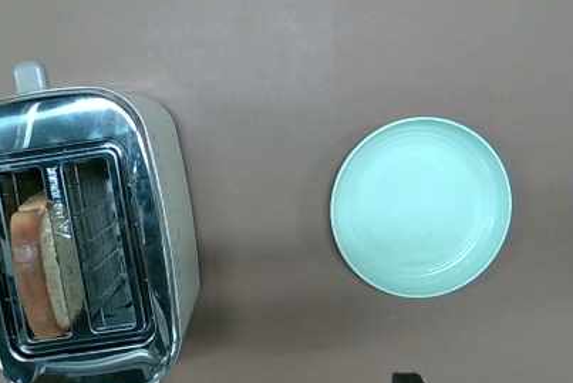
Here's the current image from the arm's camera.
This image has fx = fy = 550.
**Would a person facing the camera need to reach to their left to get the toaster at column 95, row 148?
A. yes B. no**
B. no

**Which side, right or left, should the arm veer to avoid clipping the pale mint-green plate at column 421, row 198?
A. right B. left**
B. left

